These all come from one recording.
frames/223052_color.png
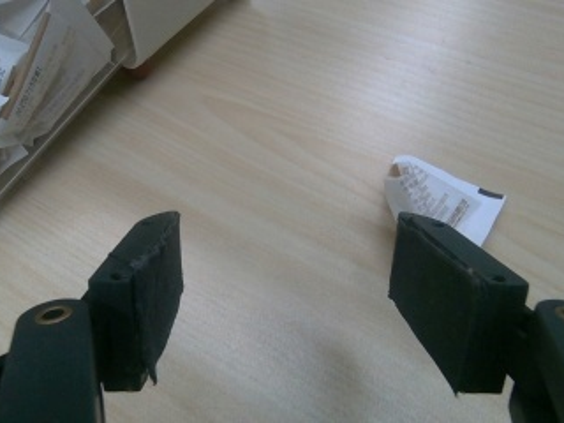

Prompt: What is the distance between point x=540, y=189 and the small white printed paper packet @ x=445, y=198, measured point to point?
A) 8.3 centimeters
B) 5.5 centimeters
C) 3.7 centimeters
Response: B

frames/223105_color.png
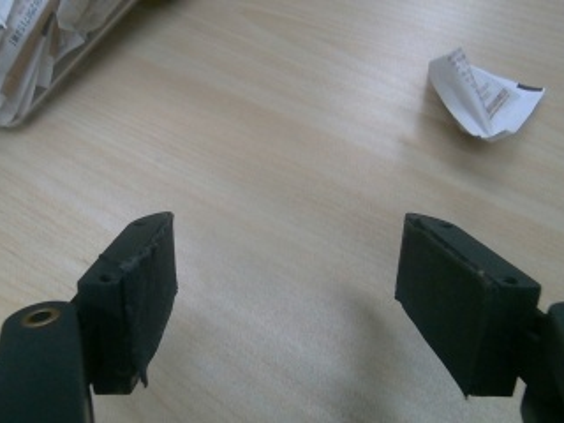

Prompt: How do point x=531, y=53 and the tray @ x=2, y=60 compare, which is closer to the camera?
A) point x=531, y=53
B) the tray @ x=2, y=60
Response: B

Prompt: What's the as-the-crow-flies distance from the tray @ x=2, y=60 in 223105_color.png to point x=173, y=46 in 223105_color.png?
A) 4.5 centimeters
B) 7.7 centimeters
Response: B

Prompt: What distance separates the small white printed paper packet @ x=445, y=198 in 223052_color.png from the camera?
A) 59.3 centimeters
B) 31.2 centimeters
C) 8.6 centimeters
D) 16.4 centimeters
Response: D

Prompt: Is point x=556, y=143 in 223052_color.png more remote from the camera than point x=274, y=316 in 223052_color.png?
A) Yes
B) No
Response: A

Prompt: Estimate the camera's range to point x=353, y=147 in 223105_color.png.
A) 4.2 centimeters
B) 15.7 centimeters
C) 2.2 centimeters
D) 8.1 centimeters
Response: B

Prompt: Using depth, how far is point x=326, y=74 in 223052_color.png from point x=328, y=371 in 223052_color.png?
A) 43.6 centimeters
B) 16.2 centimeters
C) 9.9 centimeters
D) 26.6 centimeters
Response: B

